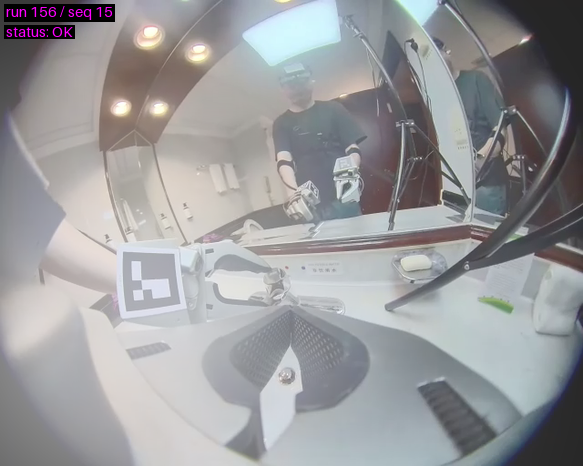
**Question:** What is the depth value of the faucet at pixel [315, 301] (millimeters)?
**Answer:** About 314 mm.

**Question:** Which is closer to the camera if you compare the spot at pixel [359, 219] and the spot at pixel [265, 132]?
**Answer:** The spot at pixel [359, 219].

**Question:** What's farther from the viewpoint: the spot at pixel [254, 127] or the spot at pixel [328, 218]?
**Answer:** The spot at pixel [254, 127].

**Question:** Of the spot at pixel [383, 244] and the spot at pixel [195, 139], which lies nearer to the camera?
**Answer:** The spot at pixel [383, 244].

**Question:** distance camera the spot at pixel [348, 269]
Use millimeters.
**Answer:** About 323 mm.

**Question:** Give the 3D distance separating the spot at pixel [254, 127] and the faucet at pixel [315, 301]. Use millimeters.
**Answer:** About 2212 mm.

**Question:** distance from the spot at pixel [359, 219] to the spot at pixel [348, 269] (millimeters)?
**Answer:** About 516 mm.

